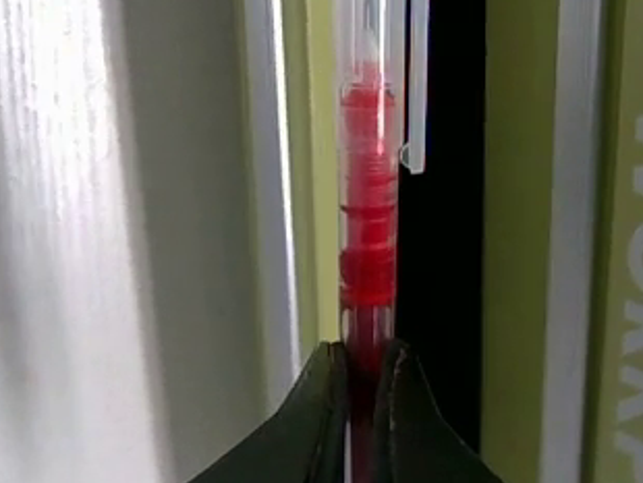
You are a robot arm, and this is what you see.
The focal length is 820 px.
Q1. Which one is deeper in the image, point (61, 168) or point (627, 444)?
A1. In terms of distance to the camera, between point (627, 444) and point (61, 168) the larger belongs to point (61, 168).

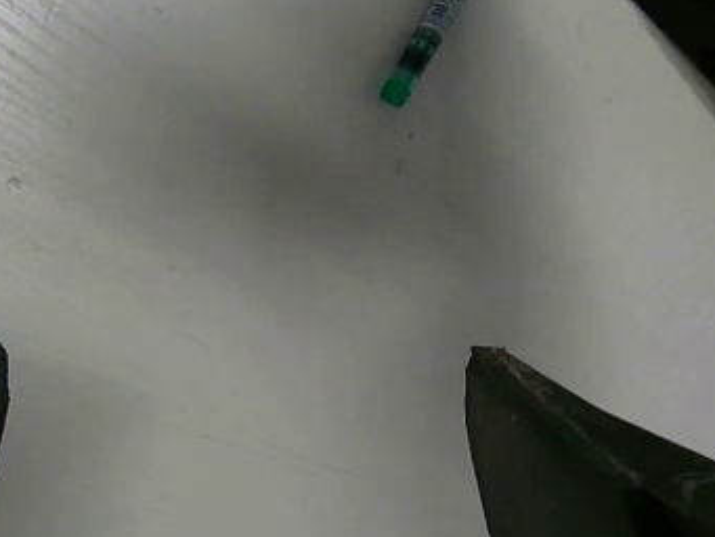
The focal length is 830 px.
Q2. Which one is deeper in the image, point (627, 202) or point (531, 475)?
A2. In terms of distance to the camera, between point (531, 475) and point (627, 202) the larger belongs to point (627, 202).

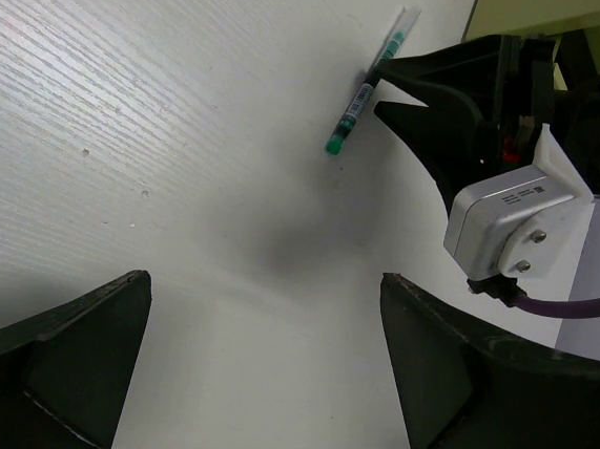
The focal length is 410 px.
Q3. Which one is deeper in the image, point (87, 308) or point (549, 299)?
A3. In terms of distance to the camera, between point (549, 299) and point (87, 308) the larger belongs to point (549, 299).

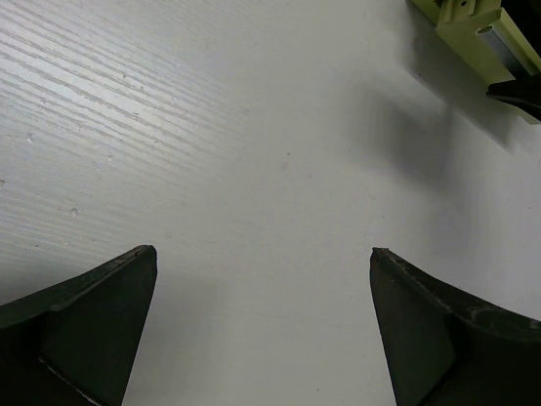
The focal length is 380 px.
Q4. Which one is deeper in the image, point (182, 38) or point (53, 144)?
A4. In terms of distance to the camera, between point (53, 144) and point (182, 38) the larger belongs to point (182, 38).

